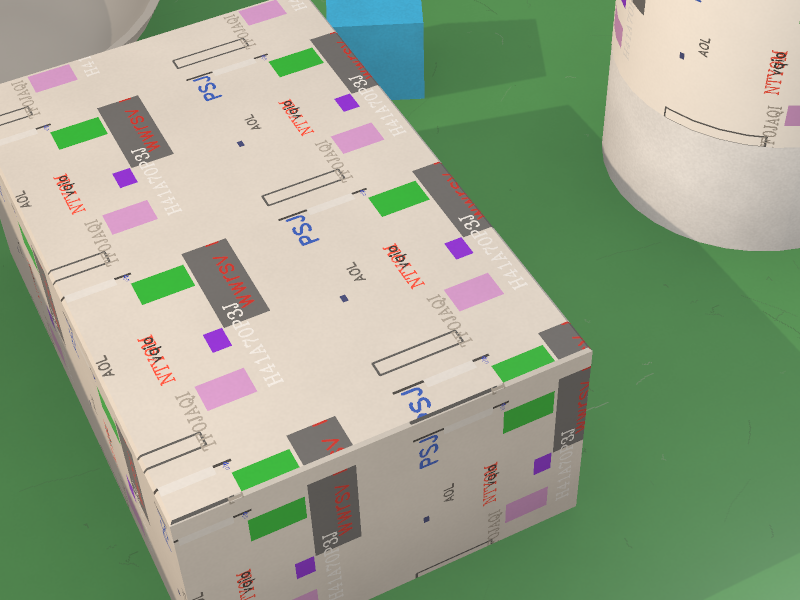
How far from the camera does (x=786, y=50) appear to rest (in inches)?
14.87

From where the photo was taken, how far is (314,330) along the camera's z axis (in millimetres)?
331

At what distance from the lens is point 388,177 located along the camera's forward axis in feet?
1.201

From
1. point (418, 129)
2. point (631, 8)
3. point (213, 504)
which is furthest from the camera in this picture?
point (418, 129)

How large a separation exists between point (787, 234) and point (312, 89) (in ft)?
0.476

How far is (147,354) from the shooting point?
328mm

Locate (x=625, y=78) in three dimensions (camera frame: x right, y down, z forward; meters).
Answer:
(0.065, -0.064, 0.422)

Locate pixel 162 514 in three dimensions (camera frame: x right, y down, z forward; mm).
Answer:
(-49, 44, 301)

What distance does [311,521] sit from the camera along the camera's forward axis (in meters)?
0.319

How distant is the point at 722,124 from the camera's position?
1.314ft

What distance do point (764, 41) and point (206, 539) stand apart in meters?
0.191

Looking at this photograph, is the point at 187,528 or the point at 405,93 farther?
the point at 405,93

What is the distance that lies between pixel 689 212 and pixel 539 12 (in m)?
0.119

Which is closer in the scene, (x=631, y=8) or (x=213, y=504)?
(x=213, y=504)

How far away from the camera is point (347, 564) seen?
1.107 feet

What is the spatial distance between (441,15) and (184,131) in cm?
16.1

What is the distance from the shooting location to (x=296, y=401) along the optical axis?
0.317 meters

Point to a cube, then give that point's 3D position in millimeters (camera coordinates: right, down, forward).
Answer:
[384,41], at (-5, -82, 465)
